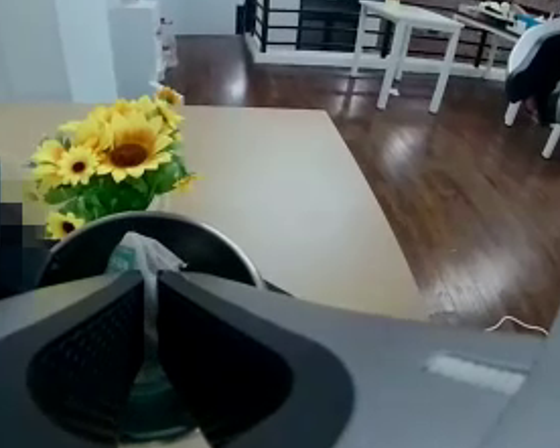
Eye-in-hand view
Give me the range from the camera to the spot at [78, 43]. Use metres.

0.777 m.

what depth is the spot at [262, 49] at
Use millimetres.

2864 mm.

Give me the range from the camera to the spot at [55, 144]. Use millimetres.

248 mm.

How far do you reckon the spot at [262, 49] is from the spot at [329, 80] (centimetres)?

75.0 cm.

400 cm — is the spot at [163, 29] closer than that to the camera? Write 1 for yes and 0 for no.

1

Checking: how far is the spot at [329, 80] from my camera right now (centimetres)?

284.6 cm.

